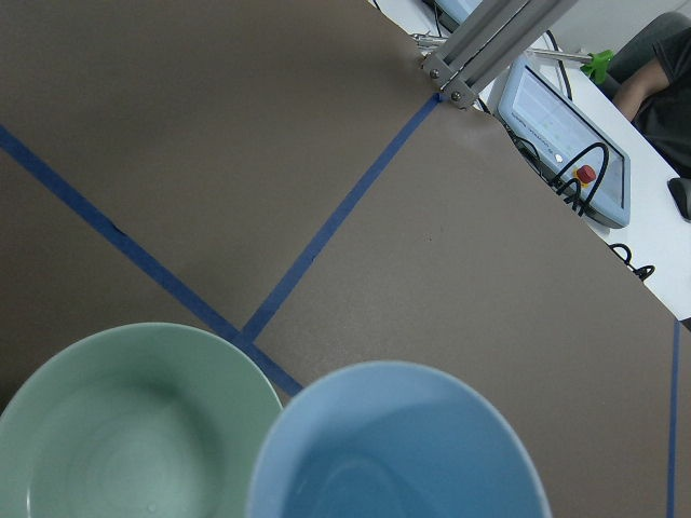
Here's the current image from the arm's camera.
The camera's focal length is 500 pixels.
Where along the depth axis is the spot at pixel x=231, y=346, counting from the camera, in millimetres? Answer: about 227 millimetres
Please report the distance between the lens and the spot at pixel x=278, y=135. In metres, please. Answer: about 0.37 metres
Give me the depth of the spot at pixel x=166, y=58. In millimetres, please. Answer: about 338 millimetres
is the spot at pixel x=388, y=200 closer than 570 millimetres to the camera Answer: yes
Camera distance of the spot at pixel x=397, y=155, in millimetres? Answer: about 435 millimetres
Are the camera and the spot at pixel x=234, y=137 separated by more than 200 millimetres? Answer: yes
